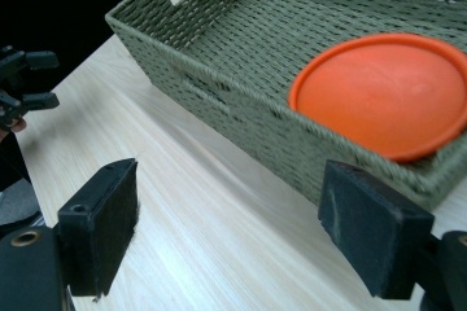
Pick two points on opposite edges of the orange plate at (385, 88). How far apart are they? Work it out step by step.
Physical size ≈ 14.2 cm
Edge pixels: (322, 53), (466, 125)
Size in pixels = √((466 − 322)² + (125 − 53)²) = 161 px
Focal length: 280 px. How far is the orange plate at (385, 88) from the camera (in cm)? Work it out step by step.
Distance = focal length × physical size ÷ size in pixels = 280 × 14.2 ÷ 161 = 24.7 cm
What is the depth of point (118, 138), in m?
0.417
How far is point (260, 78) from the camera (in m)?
0.353
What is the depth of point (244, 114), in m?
0.224
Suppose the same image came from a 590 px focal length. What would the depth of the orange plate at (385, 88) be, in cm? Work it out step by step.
Distance = focal length × physical size ÷ size in pixels = 590 × 14.2 ÷ 161 = 52.0 cm
